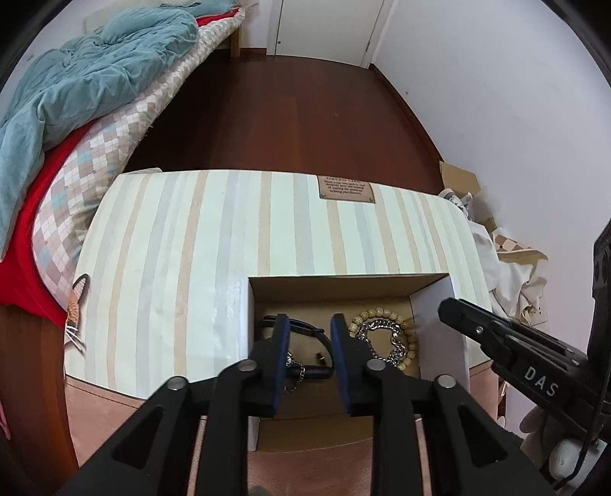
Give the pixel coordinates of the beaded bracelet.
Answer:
(386, 336)

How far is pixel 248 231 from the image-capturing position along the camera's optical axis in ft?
0.808

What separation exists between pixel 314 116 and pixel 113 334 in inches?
49.02

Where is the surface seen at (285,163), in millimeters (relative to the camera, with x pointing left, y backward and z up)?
(90, -892, 384)

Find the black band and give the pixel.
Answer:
(306, 328)

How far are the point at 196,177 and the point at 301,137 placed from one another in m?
0.857

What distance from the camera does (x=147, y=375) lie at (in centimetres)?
16.7

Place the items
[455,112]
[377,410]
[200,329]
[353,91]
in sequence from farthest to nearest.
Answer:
1. [353,91]
2. [455,112]
3. [200,329]
4. [377,410]

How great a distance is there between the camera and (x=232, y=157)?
0.859 m

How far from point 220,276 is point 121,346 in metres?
0.136

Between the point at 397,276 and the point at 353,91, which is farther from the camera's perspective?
the point at 353,91

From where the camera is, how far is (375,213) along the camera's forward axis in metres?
0.287

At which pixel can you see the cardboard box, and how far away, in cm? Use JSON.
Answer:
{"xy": [432, 301], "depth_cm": 20.7}

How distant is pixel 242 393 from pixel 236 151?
39.02 inches

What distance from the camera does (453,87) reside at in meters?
0.790

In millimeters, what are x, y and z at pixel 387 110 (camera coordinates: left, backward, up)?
(-541, -1279, 1001)

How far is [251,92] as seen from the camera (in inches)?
43.66

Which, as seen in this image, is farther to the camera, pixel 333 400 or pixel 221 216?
pixel 221 216

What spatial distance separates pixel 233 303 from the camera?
0.702 ft

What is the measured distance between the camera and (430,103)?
3.323 ft
